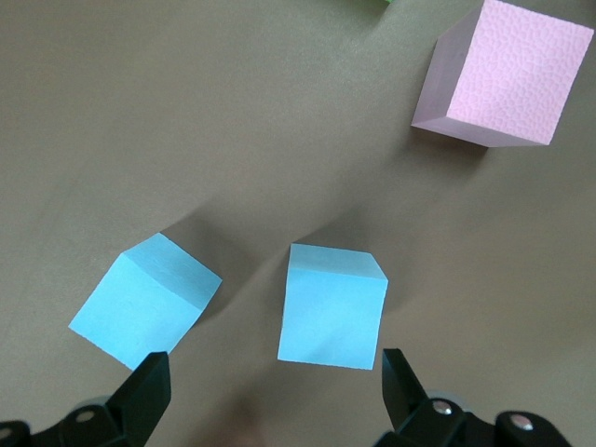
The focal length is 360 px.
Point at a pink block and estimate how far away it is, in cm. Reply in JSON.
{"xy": [504, 69], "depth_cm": 18.4}
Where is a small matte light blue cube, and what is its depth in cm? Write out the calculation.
Location: (336, 288)
Edge pixels: (285, 301), (381, 313)
Size in the image = sqrt((381 - 285)^2 + (313 - 301)^2) = 97 px
Physical size: about 5.8 cm
Depth = focal length * physical size / size in the image = 360 * 5.8 / 97 = 21.5 cm
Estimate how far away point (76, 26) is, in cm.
23.8
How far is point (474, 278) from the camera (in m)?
0.27
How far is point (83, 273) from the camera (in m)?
0.27
